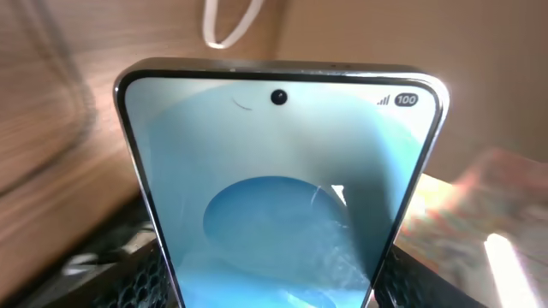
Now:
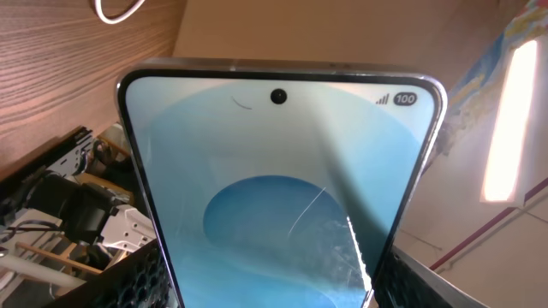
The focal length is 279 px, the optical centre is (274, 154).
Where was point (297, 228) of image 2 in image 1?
moved
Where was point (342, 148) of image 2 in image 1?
moved
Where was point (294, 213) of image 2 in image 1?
moved
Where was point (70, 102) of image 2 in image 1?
hidden
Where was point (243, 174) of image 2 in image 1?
moved
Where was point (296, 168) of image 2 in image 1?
moved
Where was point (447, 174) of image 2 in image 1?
out of view
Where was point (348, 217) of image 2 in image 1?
moved
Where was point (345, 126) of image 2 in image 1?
moved
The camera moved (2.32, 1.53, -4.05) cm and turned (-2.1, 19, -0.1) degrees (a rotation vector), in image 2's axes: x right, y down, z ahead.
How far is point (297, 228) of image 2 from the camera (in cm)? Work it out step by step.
In image 1: it moved, so can't triangulate
Depth ≈ 8.2 cm
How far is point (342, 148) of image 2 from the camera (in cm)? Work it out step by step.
In image 1: it moved, so can't triangulate
Depth ≈ 7.0 cm
